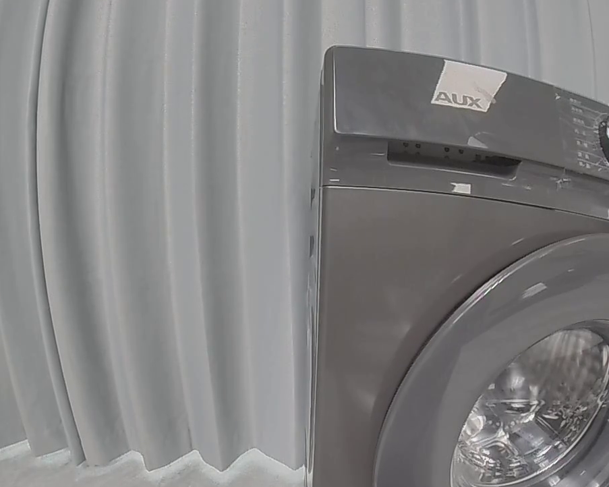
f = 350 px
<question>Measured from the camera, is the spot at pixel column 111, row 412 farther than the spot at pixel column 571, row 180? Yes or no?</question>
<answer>yes</answer>
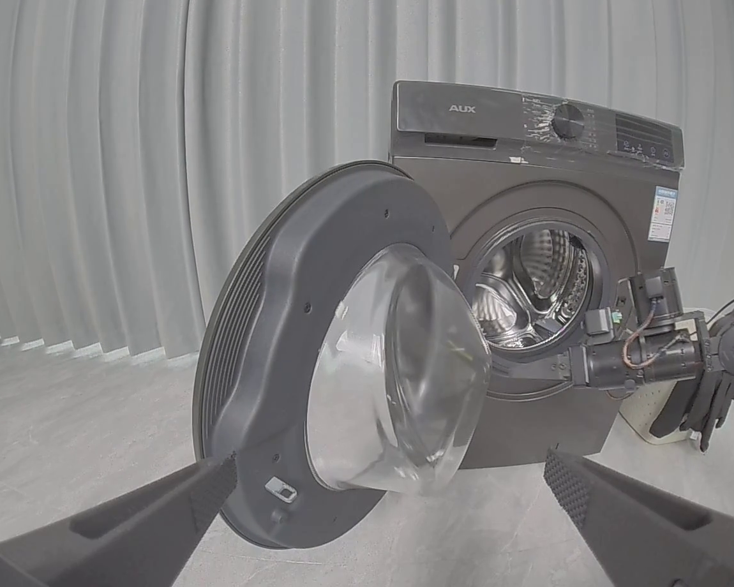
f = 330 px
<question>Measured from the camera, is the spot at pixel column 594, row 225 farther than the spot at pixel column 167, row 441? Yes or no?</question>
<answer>no</answer>
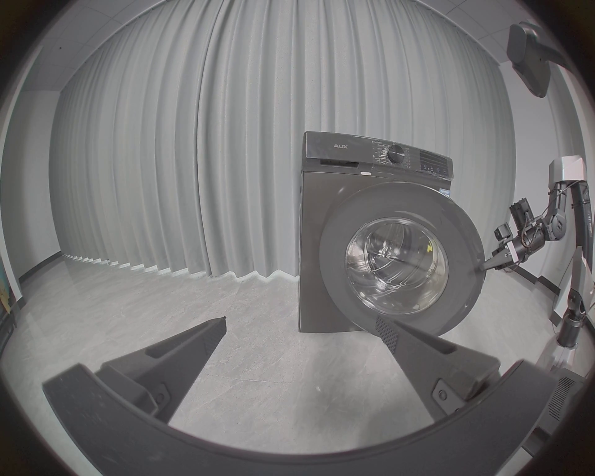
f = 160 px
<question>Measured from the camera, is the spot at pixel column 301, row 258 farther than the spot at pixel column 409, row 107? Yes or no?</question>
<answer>no</answer>
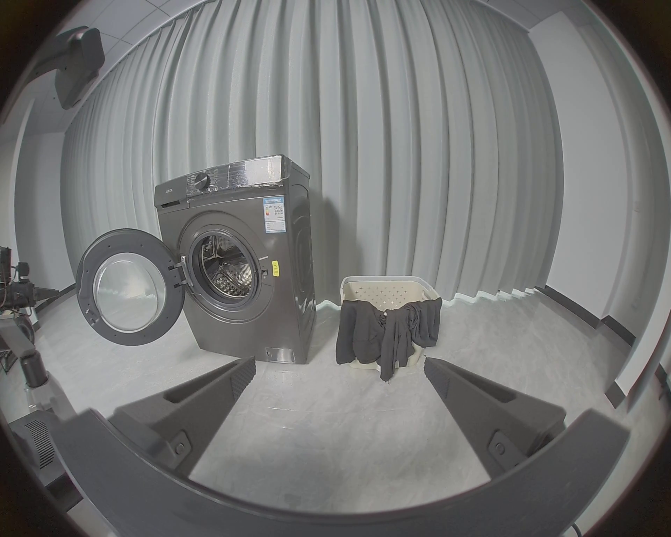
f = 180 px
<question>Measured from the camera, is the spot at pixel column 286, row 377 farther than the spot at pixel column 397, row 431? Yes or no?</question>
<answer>yes</answer>
